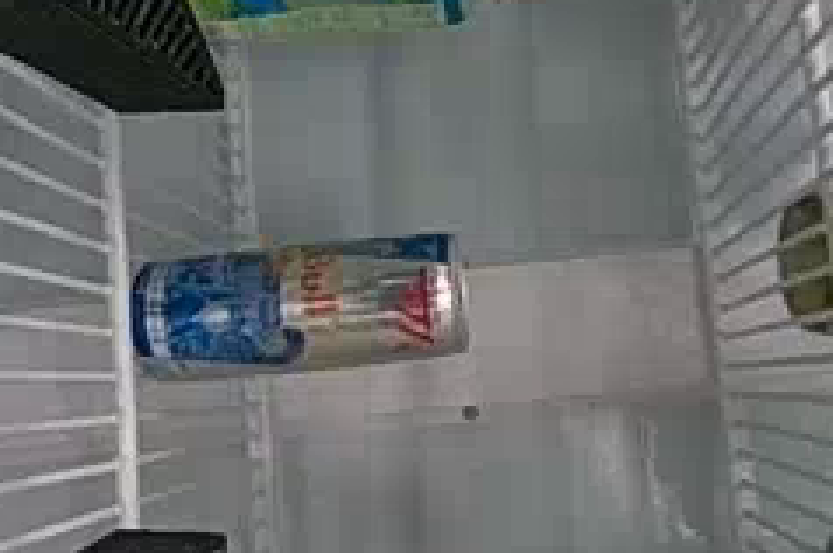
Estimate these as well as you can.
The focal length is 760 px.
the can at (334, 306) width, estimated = 5.0 cm
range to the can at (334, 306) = 29.8 cm
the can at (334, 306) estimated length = 13.1 cm
